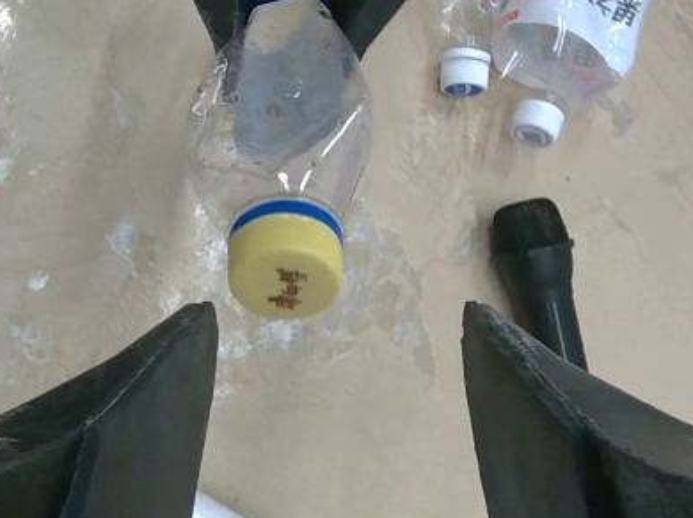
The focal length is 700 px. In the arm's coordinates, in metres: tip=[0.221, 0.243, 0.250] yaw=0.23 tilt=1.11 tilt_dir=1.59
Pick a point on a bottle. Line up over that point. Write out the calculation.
Bottle: at (281, 109)
Where the gripper would land: (280, 328)
Gap right in the image ~ 0.000 m
Gap up in the image ~ 0.063 m
Image right, in the arm's axes = (cos(yaw), sin(yaw)) = (cos(0.23), sin(0.23)) = (0.974, 0.228)
Image up, in the arm's axes = (-sin(yaw), cos(yaw)) = (-0.228, 0.974)
Move = gap right * image right + gap up * image up = 0.000 * (0.974, 0.228) + 0.063 * (-0.228, 0.974) = (-0.014, 0.061) m
New position = tip + move = (0.221, 0.243) + (-0.014, 0.061) = (0.207, 0.304) m
Length of the move = sqrt((-0.014)**2 + 0.061**2) = 0.063 m
Lined up to begin with (within 0.02 m)? 0.063 >= 0.02, so no
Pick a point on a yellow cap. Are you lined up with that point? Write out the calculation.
Yellow cap: at (285, 243)
Where the gripper would land: (280, 328)
Gap right in the image ~ -0.005 m
Gap up in the image ~ 0.020 m
Image right, in the arm's axes = (cos(yaw), sin(yaw)) = (cos(0.23), sin(0.23)) = (0.974, 0.228)
Image up, in the arm's axes = (-sin(yaw), cos(yaw)) = (-0.228, 0.974)
Move = gap right * image right + gap up * image up = -0.005 * (0.974, 0.228) + 0.020 * (-0.228, 0.974) = (-0.009, 0.018) m
New position = tip + move = (0.221, 0.243) + (-0.009, 0.018) = (0.212, 0.261) m
Length of the move = sqrt((-0.009)**2 + 0.018**2) = 0.02012 m
Lined up (within 0.02 m)? 0.02012 >= 0.02, so no
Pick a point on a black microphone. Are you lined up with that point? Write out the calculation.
Black microphone: at (530, 242)
Where the gripper would land: (280, 328)
Gap right in the image ~ 0.207 m
Gap up in the image ~ 0.064 m
Image right, in the arm's axes = (cos(yaw), sin(yaw)) = (cos(0.23), sin(0.23)) = (0.974, 0.228)
Image up, in the arm's axes = (-sin(yaw), cos(yaw)) = (-0.228, 0.974)
Move = gap right * image right + gap up * image up = 0.207 * (0.974, 0.228) + 0.064 * (-0.228, 0.974) = (0.187, 0.110) m
New position = tip + move = (0.221, 0.243) + (0.187, 0.110) = (0.408, 0.353) m
Length of the move = sqrt(0.187**2 + 0.110**2) = 0.217 m
Lined up (within 0.02 m)? 0.217 >= 0.02, so no
